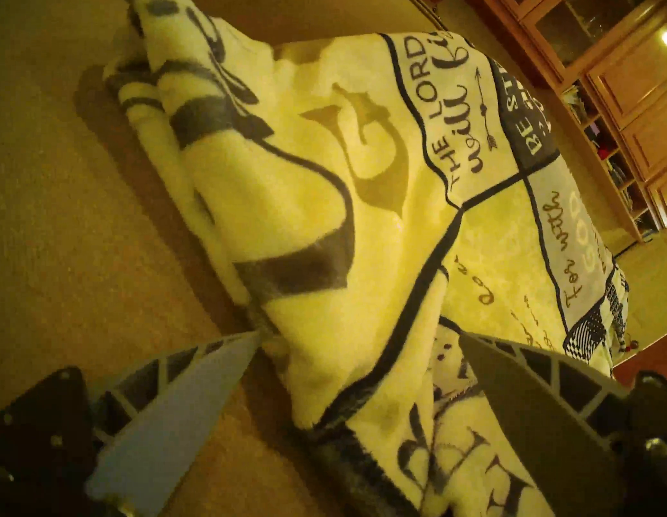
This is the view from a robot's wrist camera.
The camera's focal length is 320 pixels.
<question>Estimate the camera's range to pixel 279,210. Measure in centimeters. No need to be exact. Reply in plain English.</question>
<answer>The range from the camera to pixel 279,210 is 14 cm.</answer>
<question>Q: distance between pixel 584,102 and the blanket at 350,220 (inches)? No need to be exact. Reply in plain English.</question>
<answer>Measured point to point, pixel 584,102 and the blanket at 350,220 are 82 in apart.</answer>
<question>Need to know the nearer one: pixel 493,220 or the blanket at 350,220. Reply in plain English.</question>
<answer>Between pixel 493,220 and the blanket at 350,220, the lens is nearest to the blanket at 350,220.</answer>
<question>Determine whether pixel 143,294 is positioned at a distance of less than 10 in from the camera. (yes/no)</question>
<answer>yes</answer>
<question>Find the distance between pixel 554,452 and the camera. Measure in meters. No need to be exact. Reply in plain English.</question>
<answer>Pixel 554,452 is at a depth of 0.06 m.</answer>
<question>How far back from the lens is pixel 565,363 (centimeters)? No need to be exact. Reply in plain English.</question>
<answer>Seen from the camera, pixel 565,363 lies at a depth of 7 cm.</answer>
